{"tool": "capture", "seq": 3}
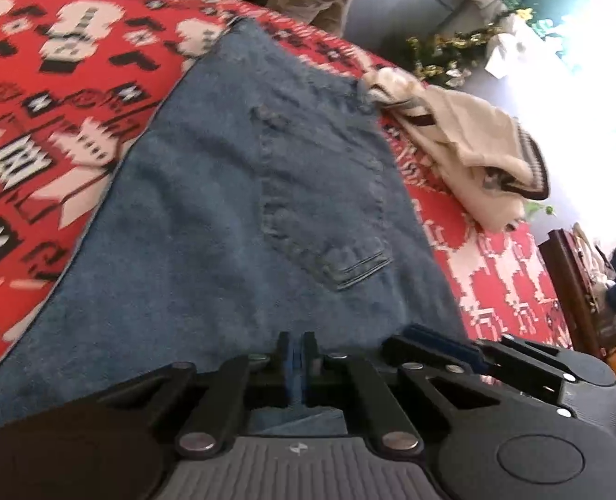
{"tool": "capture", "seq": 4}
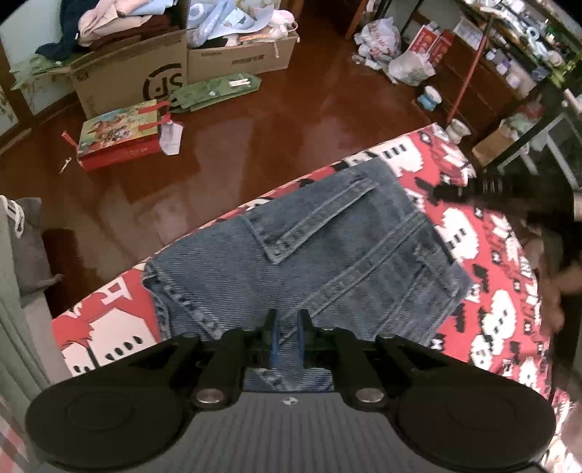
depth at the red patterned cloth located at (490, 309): 27.2 cm.
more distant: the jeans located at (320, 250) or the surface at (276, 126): The surface at (276, 126).
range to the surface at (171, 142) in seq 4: 78.9 cm.
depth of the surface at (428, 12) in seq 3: 132.3 cm.
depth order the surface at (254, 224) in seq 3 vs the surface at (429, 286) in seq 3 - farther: The surface at (429, 286) in seq 3.
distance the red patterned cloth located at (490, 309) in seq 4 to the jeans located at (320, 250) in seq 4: 25.4 cm.
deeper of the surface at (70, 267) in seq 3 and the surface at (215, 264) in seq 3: The surface at (215, 264) in seq 3.
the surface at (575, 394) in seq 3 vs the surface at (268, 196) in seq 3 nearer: The surface at (575, 394) in seq 3.
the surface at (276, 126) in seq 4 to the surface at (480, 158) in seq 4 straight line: 115.4 cm.
